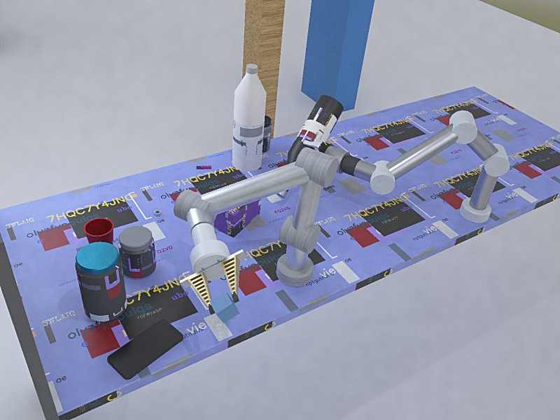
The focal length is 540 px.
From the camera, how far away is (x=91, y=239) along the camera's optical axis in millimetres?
1226

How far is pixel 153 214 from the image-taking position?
4.639 ft

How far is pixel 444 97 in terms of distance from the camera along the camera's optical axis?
6.932 feet

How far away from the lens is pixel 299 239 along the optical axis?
1174 millimetres

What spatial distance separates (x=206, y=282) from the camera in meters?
1.016

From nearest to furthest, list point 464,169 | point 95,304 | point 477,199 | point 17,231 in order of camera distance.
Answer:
1. point 95,304
2. point 17,231
3. point 477,199
4. point 464,169

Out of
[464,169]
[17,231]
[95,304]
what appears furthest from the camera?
[464,169]

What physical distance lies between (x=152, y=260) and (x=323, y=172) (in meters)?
0.442

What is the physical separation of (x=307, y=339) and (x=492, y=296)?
2.837 feet

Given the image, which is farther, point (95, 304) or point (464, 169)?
point (464, 169)

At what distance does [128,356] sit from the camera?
105.9 centimetres

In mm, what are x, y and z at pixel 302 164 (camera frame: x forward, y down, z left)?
(1112, -94, -45)

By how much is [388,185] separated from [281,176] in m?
0.358

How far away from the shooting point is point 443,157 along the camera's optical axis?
69.24 inches

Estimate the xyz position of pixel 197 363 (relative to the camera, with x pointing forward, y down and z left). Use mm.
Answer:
(1950, 554, 299)

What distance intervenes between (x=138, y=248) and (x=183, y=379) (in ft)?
2.898

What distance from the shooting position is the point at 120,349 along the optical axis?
107.0cm

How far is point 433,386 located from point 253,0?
1.823m

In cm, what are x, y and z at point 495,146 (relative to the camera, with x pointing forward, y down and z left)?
(139.4, -16.3, -55.5)

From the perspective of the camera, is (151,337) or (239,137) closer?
(151,337)

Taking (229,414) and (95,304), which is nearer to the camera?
(95,304)

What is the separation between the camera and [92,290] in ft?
3.496

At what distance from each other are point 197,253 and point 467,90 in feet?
5.177
